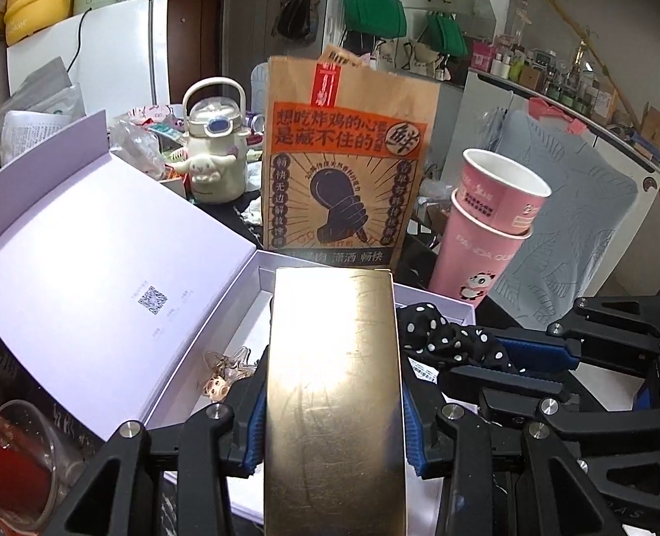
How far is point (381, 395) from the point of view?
0.287 ft

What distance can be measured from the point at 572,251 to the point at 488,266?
608mm

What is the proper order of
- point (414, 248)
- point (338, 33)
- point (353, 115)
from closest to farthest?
point (353, 115), point (414, 248), point (338, 33)

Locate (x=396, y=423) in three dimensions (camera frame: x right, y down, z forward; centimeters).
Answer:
(2.0, 4.8, 8.3)

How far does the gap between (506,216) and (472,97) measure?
154.1 centimetres

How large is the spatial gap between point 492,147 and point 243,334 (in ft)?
5.090

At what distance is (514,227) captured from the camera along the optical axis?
0.719ft

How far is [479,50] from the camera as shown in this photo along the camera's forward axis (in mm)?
1171

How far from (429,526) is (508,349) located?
17.0 cm

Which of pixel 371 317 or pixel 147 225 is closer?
pixel 371 317

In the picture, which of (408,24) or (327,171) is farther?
(408,24)

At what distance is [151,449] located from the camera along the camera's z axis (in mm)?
61

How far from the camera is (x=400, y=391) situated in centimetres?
8.8

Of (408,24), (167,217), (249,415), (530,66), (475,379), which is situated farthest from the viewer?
(408,24)

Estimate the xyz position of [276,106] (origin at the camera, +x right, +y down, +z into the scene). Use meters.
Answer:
(-0.042, -0.127, 0.209)

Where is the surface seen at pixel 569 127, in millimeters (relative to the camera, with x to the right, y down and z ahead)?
(1036, -619, 885)

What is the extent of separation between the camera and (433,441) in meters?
0.068

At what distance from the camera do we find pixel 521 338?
107 millimetres

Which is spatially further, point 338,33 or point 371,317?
point 338,33

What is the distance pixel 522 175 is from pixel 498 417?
24.7 centimetres

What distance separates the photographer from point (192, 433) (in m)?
0.065

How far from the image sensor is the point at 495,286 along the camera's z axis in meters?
0.734

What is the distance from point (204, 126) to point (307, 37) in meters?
1.855
